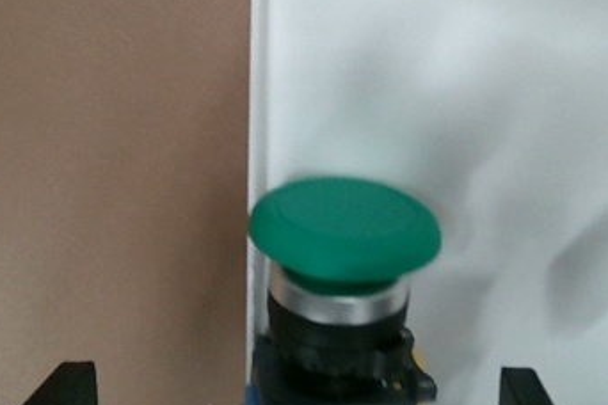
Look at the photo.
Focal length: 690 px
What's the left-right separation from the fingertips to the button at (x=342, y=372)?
0.4 inches to the right
